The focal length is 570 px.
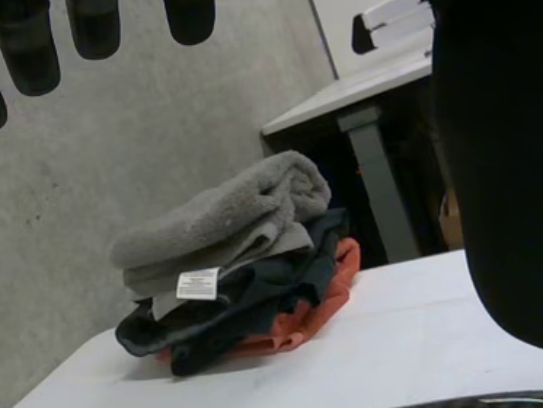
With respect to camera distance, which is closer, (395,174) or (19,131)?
(19,131)

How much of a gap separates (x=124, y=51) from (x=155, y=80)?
109mm

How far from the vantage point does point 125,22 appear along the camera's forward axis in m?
1.25

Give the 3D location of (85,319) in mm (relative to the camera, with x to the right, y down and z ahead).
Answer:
(-301, 187, 888)

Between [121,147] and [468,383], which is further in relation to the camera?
[121,147]

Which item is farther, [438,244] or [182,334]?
[438,244]

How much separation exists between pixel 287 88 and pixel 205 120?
728 millimetres

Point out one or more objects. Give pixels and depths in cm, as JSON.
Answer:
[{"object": "white label", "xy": [197, 281], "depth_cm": 57.3}]

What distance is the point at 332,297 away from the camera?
2.088 ft

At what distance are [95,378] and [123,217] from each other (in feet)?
1.33

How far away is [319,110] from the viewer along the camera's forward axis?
1.74 m

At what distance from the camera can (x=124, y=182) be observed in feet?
3.57

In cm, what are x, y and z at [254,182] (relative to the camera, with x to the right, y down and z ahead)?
(-1.8, -1.9, 55.2)

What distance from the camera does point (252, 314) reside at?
0.56 m

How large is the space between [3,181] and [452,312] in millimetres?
641

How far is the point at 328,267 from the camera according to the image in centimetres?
58.8

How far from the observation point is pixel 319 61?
8.581ft

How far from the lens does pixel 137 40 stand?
49.98 inches
